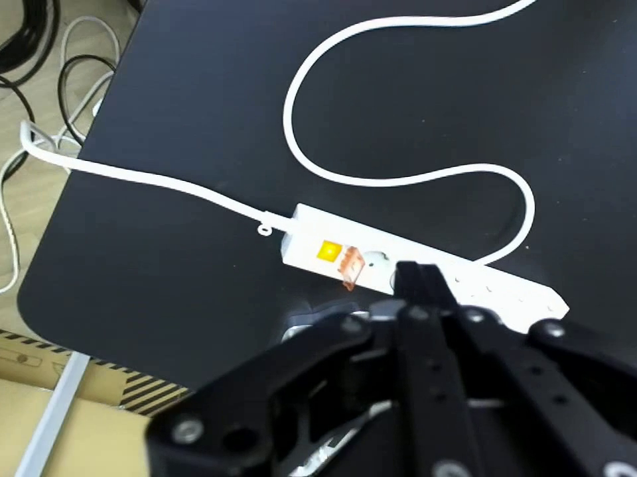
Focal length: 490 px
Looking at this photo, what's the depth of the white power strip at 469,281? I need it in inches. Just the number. 19.9
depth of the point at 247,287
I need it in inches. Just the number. 20.4
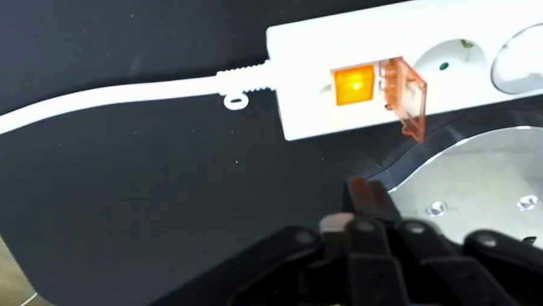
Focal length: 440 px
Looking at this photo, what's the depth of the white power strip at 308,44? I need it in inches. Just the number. 8.7
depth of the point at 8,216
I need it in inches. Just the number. 12.1
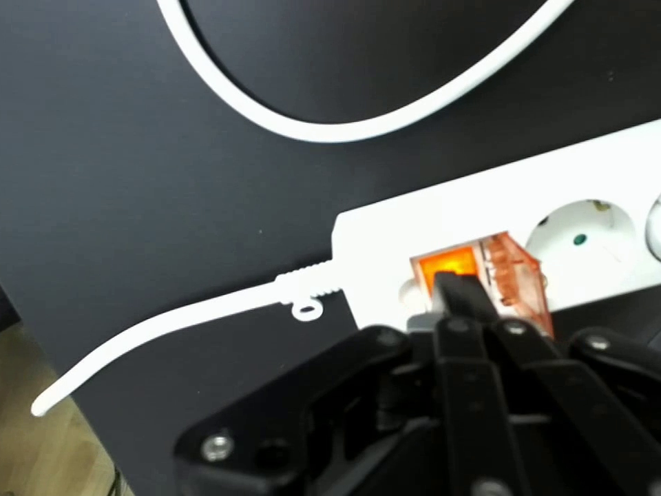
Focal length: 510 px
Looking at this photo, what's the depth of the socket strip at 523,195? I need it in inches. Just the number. 6.8
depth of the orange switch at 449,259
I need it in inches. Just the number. 6.9
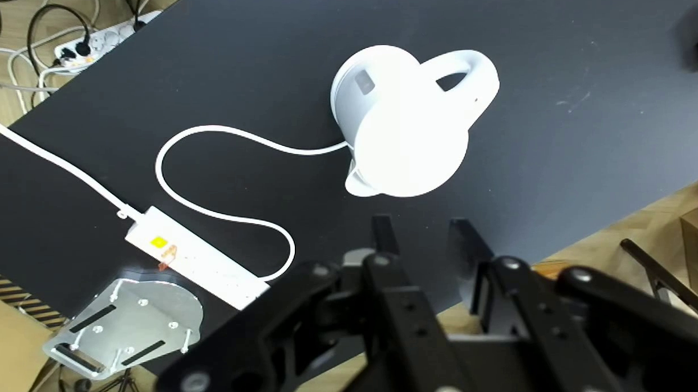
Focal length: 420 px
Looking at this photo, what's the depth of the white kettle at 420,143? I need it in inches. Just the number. 17.2
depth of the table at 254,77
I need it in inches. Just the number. 21.8
